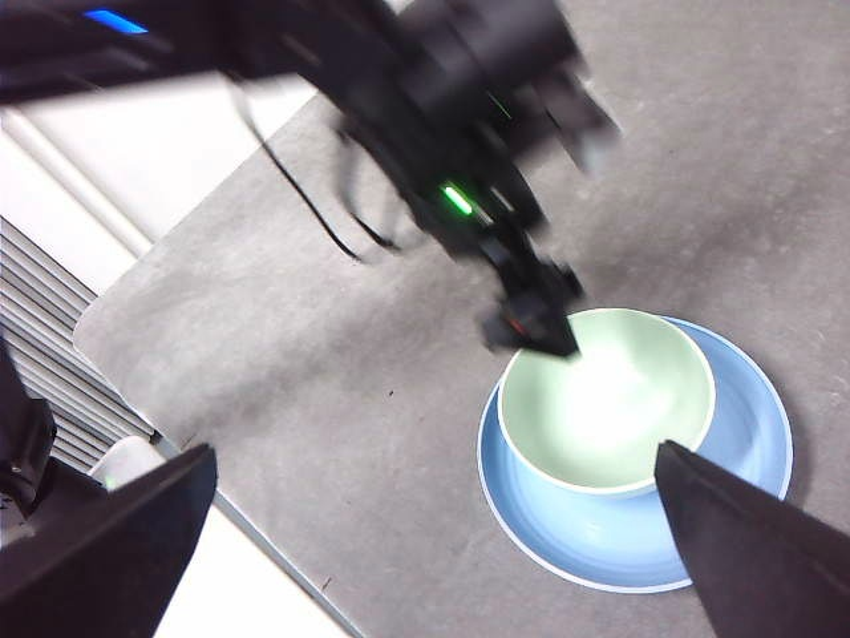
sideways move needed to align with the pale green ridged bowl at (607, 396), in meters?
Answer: Right: 0.127m.
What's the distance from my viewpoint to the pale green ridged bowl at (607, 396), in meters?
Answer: Roughly 0.445m.
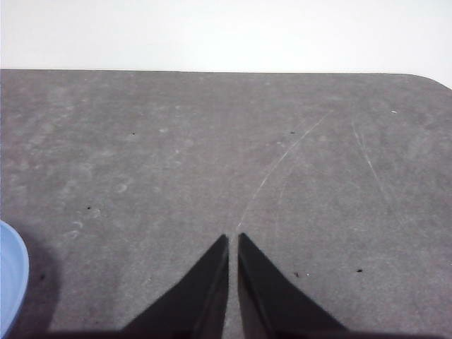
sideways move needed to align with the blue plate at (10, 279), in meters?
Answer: Left: 0.161m.
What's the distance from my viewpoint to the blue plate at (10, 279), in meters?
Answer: Roughly 0.232m.
